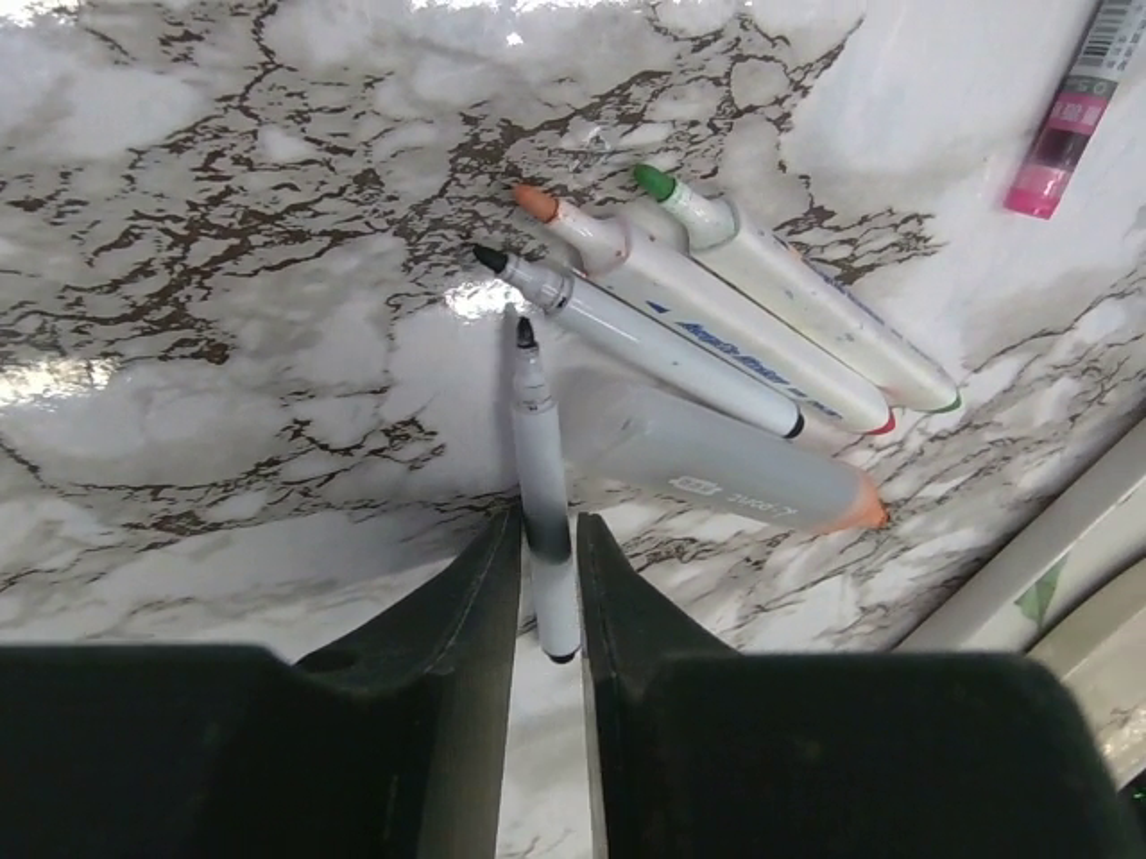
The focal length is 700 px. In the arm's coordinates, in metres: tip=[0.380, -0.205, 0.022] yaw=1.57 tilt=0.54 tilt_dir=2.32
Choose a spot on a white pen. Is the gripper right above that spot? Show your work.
White pen: at (582, 308)
Where the gripper would land: (547, 526)
Gap right in the picture ≈ 0.007 m
Gap up in the picture ≈ 0.048 m
Picture right, in the arm's axes = (cos(yaw), sin(yaw)) = (cos(1.57), sin(1.57)) = (0.001, 1.000)
Picture up, in the arm's axes = (-sin(yaw), cos(yaw)) = (-1.000, 0.001)
Move = gap right × picture right + gap up × picture up = 0.007 × (0.001, 1.000) + 0.048 × (-1.000, 0.001) = (-0.048, 0.007) m
Target = tip + move = (0.380, -0.205) + (-0.048, 0.007) = (0.332, -0.198) m
Length of the move = √((-0.048)² + 0.007²) = 0.049 m
Lined up (within 0.02 m)? 0.049 ≥ 0.02, so no
